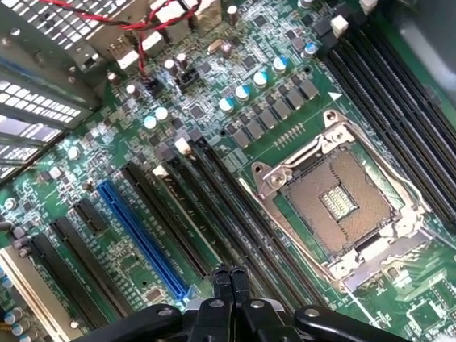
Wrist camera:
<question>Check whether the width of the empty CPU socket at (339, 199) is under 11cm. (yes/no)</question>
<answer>yes</answer>
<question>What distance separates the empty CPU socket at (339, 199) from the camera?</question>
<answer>Its depth is about 200mm.</answer>
